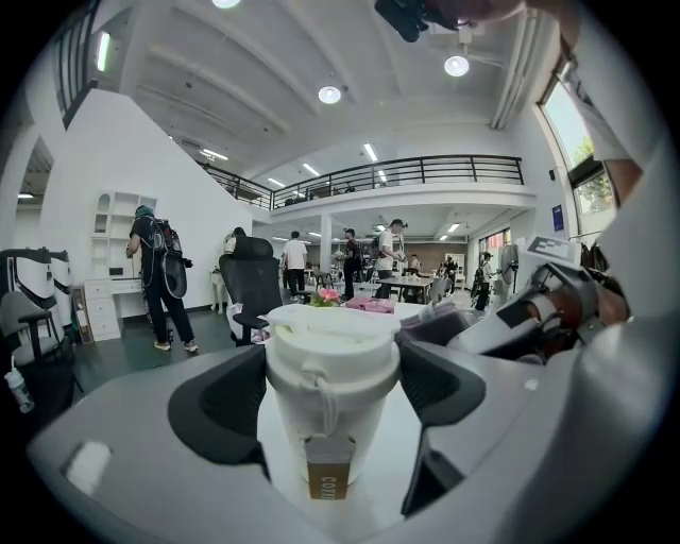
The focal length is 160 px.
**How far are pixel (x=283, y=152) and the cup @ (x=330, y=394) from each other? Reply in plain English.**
roughly 7.49 m

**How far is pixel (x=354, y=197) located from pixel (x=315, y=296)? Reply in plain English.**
Roughly 4.04 m.

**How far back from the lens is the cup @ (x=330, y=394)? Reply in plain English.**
Somewhere near 0.06 m.

